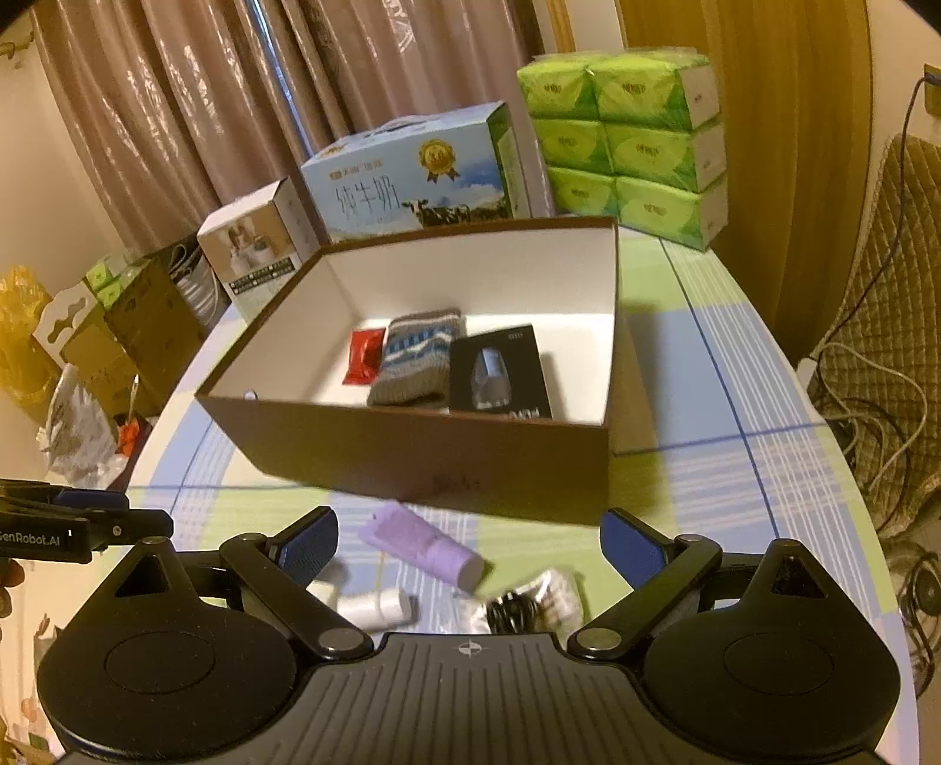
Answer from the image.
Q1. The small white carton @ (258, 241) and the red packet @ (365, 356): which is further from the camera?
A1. small white carton

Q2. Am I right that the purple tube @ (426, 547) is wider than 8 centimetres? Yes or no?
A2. no

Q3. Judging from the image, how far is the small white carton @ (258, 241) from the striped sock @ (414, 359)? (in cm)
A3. 32.4

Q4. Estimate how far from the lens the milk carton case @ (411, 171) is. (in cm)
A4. 49.2

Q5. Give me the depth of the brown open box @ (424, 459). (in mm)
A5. 290

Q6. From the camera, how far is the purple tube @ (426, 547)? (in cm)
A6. 29.5

